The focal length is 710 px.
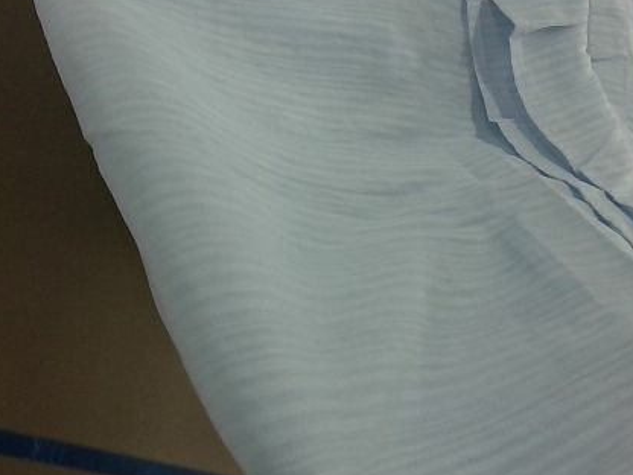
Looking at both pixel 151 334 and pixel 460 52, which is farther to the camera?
pixel 460 52

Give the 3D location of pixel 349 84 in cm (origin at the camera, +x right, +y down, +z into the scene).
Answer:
(1.4, -6.8, 31.1)

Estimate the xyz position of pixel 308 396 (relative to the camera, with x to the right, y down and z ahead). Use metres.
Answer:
(-0.002, 0.039, 0.177)

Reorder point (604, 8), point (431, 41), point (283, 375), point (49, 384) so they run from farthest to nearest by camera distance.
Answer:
point (604, 8) > point (431, 41) > point (49, 384) > point (283, 375)

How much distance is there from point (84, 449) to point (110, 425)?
0.044ft

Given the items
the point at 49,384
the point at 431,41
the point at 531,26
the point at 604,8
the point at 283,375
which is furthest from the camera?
the point at 604,8

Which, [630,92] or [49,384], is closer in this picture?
[49,384]

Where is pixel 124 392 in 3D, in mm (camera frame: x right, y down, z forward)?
(-79, 64, 291)

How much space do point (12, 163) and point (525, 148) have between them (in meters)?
0.237

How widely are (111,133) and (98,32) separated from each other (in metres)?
0.038

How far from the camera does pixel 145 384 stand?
0.968 ft

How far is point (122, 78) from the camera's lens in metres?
0.212

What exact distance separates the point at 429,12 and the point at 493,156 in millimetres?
75

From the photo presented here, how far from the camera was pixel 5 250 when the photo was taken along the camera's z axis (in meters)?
0.270

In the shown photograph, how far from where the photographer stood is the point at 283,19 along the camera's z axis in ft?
0.979

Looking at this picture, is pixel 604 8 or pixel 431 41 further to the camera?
pixel 604 8

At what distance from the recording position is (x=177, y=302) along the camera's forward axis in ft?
0.617

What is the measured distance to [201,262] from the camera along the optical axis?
0.621ft

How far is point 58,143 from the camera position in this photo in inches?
10.92

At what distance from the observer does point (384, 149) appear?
1.029 feet

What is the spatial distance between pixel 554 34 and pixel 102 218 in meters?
0.245

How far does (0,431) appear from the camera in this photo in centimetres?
27.1

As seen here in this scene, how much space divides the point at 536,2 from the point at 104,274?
0.250 m
